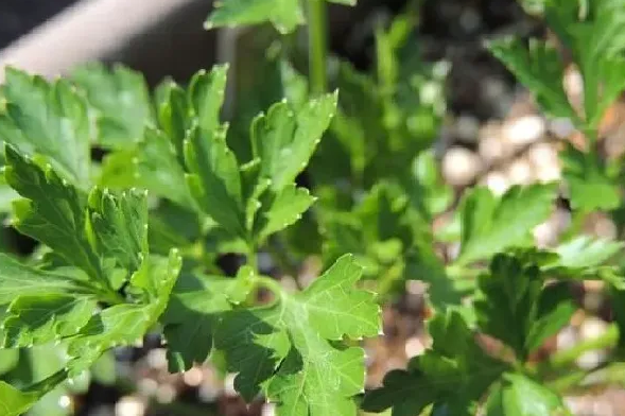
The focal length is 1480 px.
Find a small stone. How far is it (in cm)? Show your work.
Location: (524, 131)
Edges: (503, 135), (544, 125)
Apparent size = sqrt((544 - 503)^2 + (135 - 125)^2) = 42 px
Real size: about 1.1 cm
Distance from the camera = focal length * real size / apparent size = 1480 * 1.1 / 42 = 38.8 cm
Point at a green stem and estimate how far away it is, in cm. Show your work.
Location: (317, 46)
Edges: (316, 0), (318, 94)
Apparent size = sqrt((318 - 316)^2 + (94 - 0)^2) = 94 px
Real size: about 1.9 cm
Distance from the camera = focal length * real size / apparent size = 1480 * 1.9 / 94 = 29.9 cm
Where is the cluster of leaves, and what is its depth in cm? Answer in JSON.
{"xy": [603, 72], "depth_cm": 27.1}
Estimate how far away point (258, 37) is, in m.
0.335
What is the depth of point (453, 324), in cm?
25.4
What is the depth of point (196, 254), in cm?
26.4
